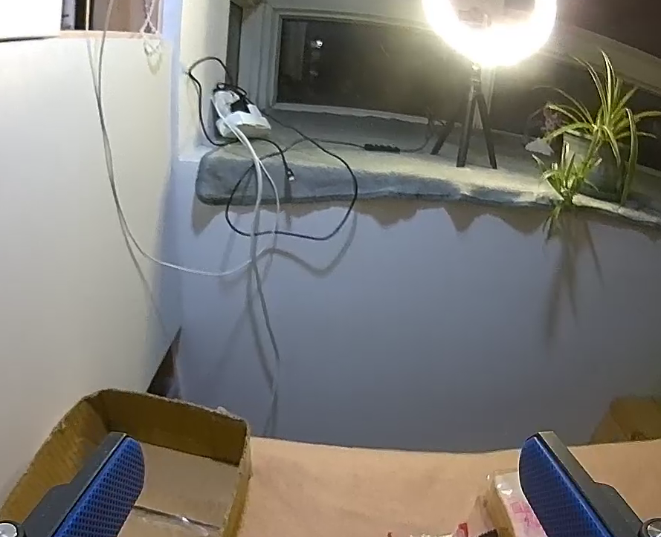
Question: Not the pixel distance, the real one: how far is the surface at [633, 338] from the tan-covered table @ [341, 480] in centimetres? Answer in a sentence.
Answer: The direct distance between the surface at [633, 338] and the tan-covered table @ [341, 480] works out to 72.0 centimeters.

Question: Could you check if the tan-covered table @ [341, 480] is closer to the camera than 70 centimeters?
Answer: yes

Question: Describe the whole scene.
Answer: A tan work surface with a cardboard box at the left sits in front of a pale wall and a window ledge. On the ledge are a plugged-in power strip with dangling cables, a bright ring light on a tripod and a leafy green plant. It looks dark outside the window.

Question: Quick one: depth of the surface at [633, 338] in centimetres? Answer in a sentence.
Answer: As far as I can tell, the surface at [633, 338] is 76.6 centimeters from the camera.

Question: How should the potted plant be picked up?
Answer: Grip it gently by the pot rather than by its long, thin leaves.

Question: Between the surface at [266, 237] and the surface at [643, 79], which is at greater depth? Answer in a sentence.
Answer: Seen from the camera, of the surface at [266, 237] and the surface at [643, 79] the further one is the surface at [643, 79].

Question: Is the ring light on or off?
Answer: Switched on

